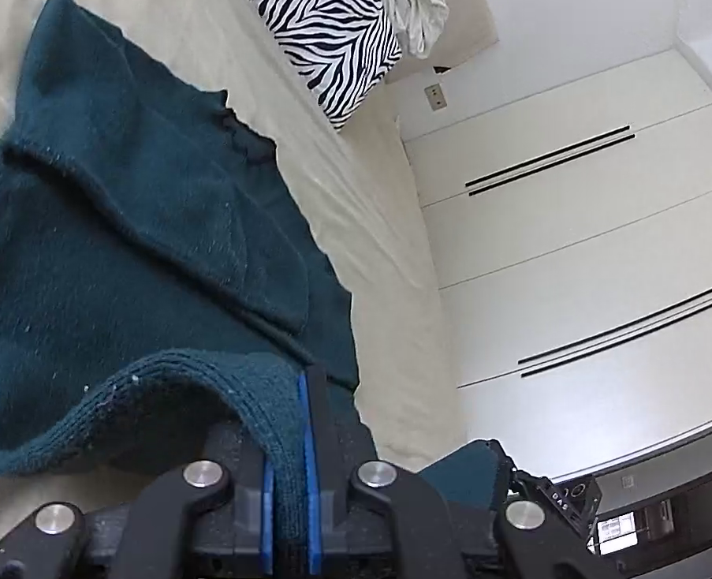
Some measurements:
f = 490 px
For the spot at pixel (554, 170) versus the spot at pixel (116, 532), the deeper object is the spot at pixel (554, 170).
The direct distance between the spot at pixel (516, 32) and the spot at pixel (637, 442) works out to 2.01 metres.
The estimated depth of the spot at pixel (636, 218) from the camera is 2.04 metres.
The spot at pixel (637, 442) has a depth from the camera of 1.72 metres.
